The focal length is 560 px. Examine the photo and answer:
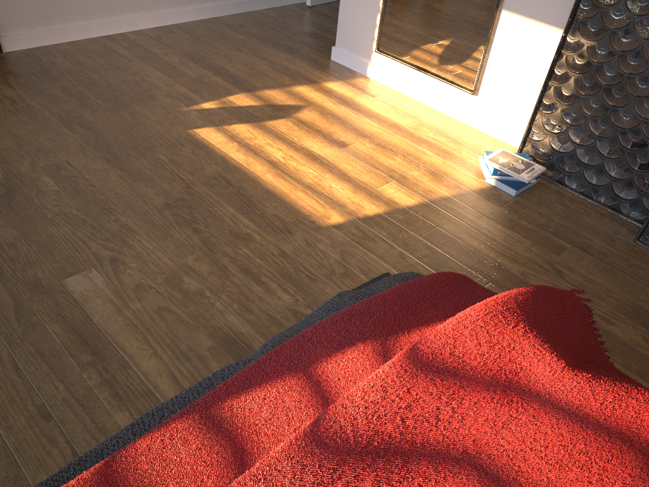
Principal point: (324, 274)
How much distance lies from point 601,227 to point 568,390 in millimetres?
1677

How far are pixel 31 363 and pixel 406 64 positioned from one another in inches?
94.2

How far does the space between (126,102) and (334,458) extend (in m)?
2.53

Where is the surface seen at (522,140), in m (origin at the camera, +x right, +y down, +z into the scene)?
(0.91, -0.62, 2.58)

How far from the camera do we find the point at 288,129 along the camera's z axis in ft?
8.86

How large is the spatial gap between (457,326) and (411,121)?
2195mm

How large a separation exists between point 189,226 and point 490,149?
154cm

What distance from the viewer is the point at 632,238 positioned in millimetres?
2273

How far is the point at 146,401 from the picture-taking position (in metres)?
1.47

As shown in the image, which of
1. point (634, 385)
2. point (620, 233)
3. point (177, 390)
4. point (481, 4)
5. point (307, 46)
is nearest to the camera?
point (634, 385)

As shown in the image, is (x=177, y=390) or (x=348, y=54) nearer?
(x=177, y=390)

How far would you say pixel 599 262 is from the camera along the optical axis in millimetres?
2127

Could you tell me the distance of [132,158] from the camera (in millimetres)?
2368

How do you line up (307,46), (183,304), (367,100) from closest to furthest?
(183,304) < (367,100) < (307,46)

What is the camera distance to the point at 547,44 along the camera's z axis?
8.14ft

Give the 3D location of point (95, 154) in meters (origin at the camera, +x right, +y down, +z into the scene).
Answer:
(-0.97, -0.51, 2.37)

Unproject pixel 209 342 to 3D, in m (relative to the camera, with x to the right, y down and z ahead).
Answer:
(-0.34, 0.20, 1.64)

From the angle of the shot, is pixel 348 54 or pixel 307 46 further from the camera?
pixel 307 46

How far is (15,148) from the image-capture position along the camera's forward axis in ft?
7.68

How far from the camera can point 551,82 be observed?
2.41 meters

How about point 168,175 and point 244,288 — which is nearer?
point 244,288

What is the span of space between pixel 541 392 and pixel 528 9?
2.19m

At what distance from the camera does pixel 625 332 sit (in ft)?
6.05
